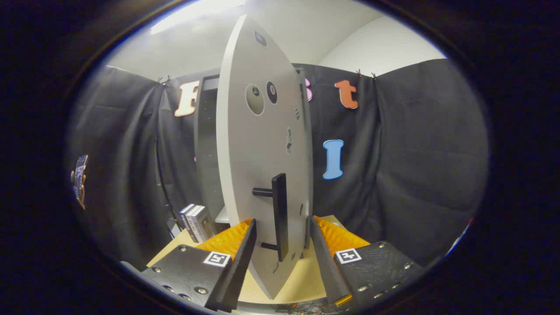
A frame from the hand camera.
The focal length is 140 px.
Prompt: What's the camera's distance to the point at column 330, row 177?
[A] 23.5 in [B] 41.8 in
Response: B

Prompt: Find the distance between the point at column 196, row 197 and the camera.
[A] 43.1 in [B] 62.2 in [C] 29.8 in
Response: C

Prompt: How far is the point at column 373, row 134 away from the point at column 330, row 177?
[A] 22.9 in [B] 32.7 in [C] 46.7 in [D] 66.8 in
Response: A

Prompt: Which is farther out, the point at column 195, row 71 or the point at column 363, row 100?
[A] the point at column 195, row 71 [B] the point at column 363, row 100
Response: B

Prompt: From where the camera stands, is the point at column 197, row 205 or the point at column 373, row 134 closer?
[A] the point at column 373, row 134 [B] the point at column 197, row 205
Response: B

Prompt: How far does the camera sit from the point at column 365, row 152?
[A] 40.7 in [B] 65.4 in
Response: A

